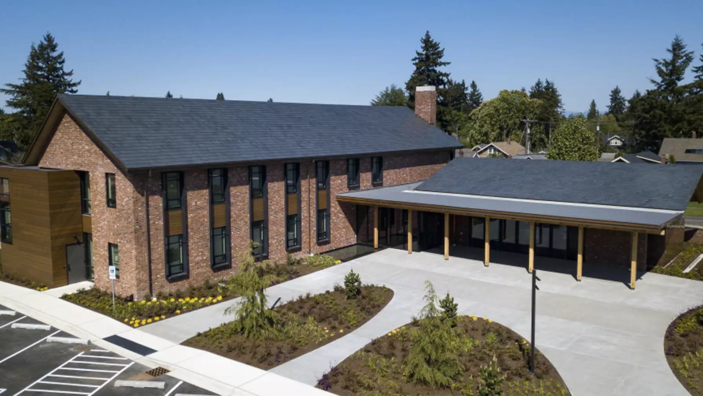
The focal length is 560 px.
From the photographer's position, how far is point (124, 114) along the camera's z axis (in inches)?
942

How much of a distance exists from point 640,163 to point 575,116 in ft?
76.1

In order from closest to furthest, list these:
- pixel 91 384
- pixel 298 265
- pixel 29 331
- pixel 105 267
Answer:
pixel 91 384 < pixel 29 331 < pixel 105 267 < pixel 298 265

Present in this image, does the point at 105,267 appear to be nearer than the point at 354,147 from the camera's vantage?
Yes

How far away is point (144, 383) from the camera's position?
14.7 m

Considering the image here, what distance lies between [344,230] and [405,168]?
6.83m

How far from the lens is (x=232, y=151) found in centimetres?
2527

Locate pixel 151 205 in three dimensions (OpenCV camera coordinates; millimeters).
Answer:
(-7829, 307, 21906)

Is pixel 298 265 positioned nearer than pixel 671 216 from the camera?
No

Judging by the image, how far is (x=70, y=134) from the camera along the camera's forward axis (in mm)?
23797

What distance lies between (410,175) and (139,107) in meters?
17.3

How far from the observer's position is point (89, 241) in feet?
79.5

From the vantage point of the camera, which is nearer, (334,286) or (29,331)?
(29,331)

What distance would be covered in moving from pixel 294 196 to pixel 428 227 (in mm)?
7879

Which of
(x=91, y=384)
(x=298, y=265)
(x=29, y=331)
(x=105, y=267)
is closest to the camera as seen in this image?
(x=91, y=384)

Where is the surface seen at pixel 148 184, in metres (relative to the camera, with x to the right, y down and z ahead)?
(-7.91, -0.52, 21.73)

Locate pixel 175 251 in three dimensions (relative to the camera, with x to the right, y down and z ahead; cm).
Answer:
(-721, 218, 2288)

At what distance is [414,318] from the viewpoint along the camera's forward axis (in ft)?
62.4

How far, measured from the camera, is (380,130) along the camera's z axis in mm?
35688

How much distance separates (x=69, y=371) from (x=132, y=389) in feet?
8.27

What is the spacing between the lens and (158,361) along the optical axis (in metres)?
16.2

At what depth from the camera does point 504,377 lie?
14.5 m

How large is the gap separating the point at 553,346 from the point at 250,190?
1466 centimetres
